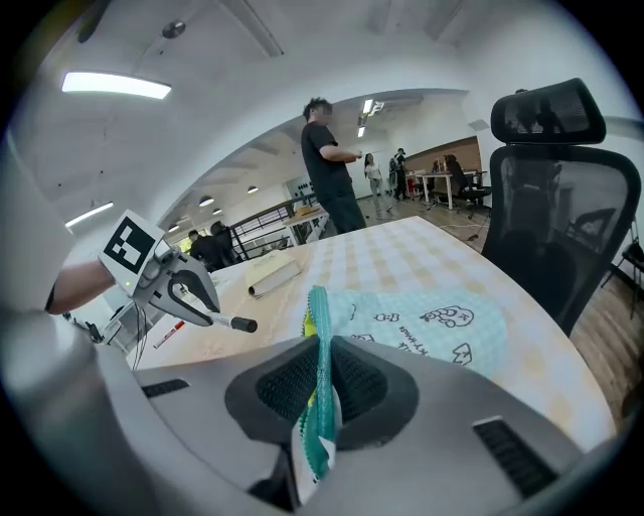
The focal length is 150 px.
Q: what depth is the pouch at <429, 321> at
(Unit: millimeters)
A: Somewhere near 168 millimeters.
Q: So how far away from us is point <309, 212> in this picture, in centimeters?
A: 207.1 centimeters from the camera.
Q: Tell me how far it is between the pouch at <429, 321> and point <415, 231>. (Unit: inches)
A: Close to 13.4 inches.
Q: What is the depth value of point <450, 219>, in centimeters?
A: About 247.7 centimeters.
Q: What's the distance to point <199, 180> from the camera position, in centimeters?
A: Maybe 252.9 centimeters.
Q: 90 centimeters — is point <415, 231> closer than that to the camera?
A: yes
